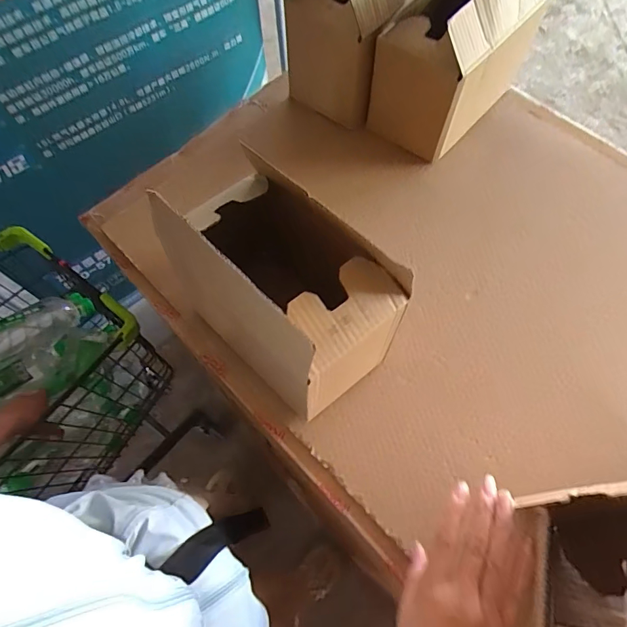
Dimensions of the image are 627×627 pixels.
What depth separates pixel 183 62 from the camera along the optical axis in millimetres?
959

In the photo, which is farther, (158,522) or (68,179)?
(68,179)

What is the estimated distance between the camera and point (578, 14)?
2.02 m

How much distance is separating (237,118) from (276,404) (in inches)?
19.42

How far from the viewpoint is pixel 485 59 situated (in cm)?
55.7

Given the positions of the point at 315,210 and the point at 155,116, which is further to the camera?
the point at 155,116

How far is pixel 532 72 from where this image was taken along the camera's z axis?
1.84 metres

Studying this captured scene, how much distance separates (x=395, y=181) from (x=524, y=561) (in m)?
0.56

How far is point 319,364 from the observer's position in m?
0.39

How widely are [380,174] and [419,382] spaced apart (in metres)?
0.36

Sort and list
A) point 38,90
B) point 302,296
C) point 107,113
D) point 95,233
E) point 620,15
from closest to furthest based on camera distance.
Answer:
1. point 302,296
2. point 95,233
3. point 38,90
4. point 107,113
5. point 620,15

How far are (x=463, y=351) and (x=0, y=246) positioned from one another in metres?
0.78

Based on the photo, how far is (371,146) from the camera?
705 mm

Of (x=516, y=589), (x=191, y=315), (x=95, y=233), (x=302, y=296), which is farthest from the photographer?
(x=95, y=233)

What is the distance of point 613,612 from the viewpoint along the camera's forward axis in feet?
1.42

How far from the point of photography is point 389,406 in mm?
535

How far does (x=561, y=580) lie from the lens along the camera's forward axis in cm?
45.4

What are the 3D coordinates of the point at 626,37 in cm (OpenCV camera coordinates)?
(134.9, -118.8, 186.7)

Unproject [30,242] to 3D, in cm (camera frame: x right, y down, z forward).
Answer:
(-48.4, -12.2, 74.2)

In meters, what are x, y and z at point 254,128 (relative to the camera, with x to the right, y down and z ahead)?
(-0.099, -0.312, 0.730)

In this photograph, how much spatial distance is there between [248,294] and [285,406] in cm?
21.3

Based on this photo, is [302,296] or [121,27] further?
[121,27]

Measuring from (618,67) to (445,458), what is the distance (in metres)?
2.07
